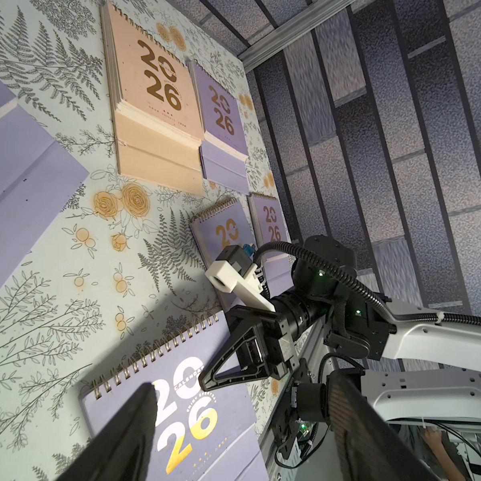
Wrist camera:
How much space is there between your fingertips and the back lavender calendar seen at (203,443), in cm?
26.9 centimetres.
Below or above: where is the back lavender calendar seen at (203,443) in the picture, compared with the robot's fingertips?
Below.
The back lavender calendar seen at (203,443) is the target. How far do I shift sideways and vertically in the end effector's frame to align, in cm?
Left 4.2 centimetres, down 24.1 centimetres.
